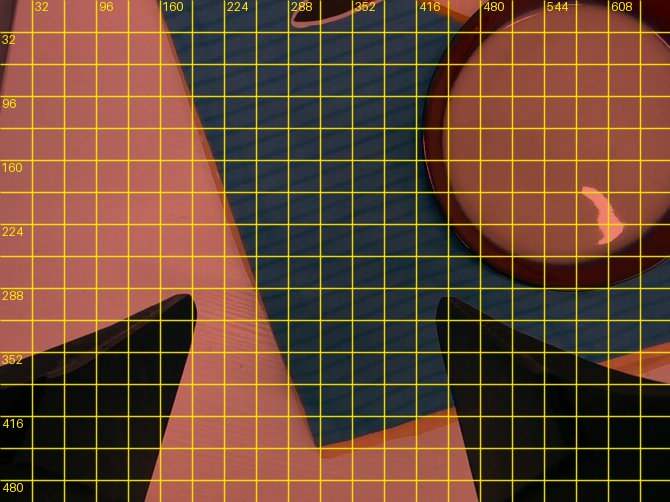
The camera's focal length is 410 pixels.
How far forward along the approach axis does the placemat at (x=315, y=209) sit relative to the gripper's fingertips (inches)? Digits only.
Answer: 4.7
